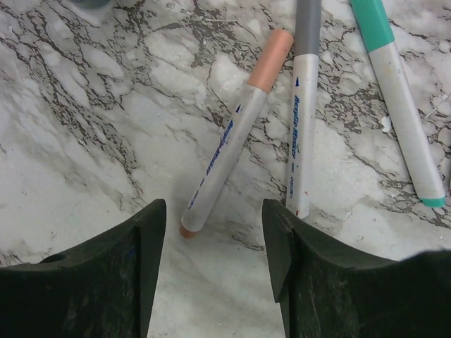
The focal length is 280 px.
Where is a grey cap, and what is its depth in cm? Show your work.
Position in the image: (309, 35)
Opposite edges: (296, 27), (319, 28)
Span in pixels = sqrt((319 - 296)^2 + (28 - 27)^2) = 23 px
Physical span: about 1.2 cm
Distance = focal length * physical span / span in pixels = 280 * 1.2 / 23 = 14.6 cm
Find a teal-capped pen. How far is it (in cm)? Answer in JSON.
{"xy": [389, 81], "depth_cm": 14.2}
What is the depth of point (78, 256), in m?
0.074
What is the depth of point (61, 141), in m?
0.161
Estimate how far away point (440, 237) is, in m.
0.165
